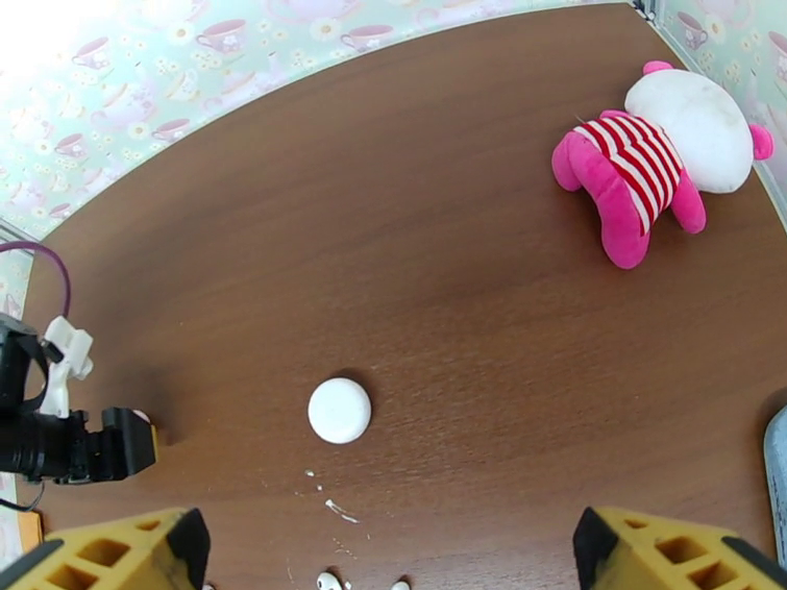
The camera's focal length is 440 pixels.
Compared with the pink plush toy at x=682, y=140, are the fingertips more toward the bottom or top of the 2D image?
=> bottom
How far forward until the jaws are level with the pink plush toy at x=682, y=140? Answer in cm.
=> 23.1 cm
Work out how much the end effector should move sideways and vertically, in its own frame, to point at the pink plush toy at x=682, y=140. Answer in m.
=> 0.212 m right / 0.089 m up
